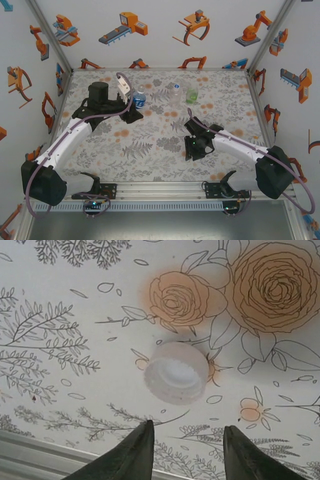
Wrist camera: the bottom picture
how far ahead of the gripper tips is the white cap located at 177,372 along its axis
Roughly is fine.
That'd be 3 centimeters.
